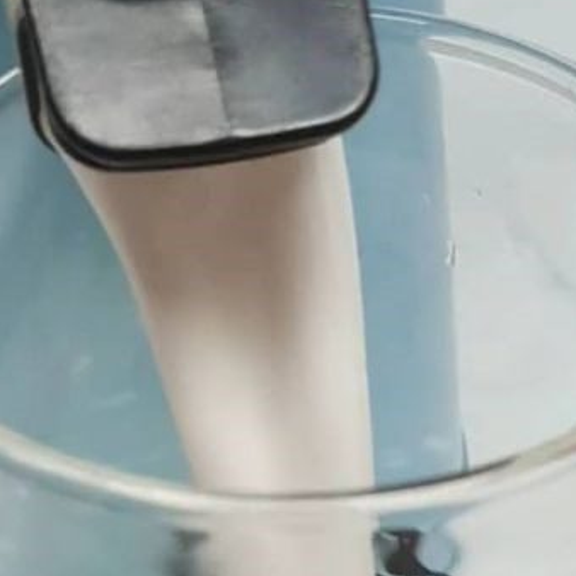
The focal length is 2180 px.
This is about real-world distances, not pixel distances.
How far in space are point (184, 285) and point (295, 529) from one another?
3 centimetres

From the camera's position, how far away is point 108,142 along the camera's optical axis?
23cm

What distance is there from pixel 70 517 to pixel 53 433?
89mm

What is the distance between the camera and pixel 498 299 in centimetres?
36

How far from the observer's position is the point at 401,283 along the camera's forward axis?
1.16 ft

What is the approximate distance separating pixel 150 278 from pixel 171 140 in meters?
0.03

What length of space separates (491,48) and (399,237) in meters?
0.04

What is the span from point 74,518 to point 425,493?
5 cm

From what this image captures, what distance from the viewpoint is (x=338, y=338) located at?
0.26 m

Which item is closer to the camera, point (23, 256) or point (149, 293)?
point (149, 293)

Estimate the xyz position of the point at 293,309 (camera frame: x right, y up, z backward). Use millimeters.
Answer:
(1, -3, -259)

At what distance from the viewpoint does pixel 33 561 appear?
0.89 feet

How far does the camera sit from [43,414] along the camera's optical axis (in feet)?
1.13

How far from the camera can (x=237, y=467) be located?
0.26 meters

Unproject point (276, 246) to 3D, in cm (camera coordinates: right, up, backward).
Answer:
(0, 0, -26)

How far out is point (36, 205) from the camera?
33 cm

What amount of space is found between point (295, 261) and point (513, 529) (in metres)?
0.04

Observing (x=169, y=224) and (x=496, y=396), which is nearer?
(x=169, y=224)

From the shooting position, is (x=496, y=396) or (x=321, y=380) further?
(x=496, y=396)

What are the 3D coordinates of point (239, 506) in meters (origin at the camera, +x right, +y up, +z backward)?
(-0.01, -0.02, -0.23)

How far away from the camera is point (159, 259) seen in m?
0.26
